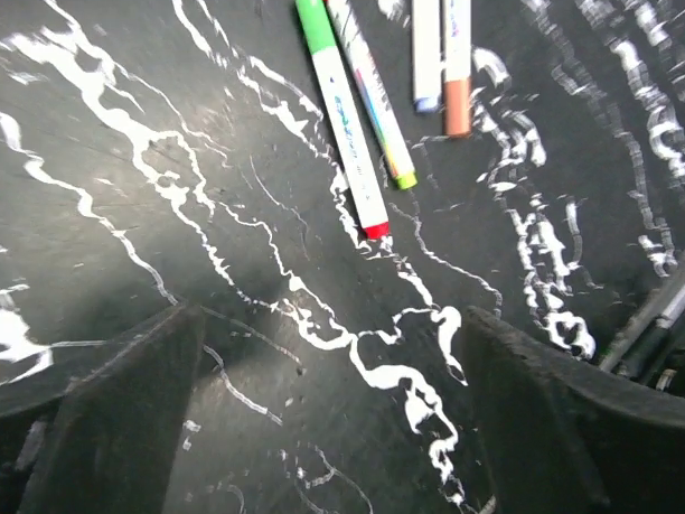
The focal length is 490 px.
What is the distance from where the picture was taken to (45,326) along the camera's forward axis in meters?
0.195

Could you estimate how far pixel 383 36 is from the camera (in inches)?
9.94

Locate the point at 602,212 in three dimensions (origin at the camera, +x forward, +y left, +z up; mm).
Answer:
(313, -168, 29)

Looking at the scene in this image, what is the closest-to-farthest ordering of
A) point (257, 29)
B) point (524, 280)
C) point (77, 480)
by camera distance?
point (77, 480)
point (257, 29)
point (524, 280)

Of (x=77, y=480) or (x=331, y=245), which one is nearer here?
(x=77, y=480)

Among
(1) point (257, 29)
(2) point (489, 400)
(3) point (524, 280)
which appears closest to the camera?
(2) point (489, 400)

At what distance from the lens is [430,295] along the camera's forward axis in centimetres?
26.4

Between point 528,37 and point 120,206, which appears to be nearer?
point 120,206

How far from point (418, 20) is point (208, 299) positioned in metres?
0.179

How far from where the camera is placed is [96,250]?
202 mm

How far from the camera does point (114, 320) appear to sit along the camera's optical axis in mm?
205

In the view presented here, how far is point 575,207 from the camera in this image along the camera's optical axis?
0.304 metres

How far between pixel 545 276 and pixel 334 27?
18.8 cm

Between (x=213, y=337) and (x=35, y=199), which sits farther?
(x=213, y=337)

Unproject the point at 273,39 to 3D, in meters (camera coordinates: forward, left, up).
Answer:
(0.230, 0.033, 0.104)

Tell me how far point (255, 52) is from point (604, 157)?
230 millimetres

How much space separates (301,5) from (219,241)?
0.119 metres

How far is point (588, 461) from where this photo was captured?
2.97 inches

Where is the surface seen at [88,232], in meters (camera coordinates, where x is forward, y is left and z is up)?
(0.201, 0.107, 0.010)

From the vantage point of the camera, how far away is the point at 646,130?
1.078 feet

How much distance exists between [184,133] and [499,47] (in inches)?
7.39

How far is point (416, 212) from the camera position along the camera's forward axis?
26.1cm

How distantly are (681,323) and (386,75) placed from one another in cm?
26.6
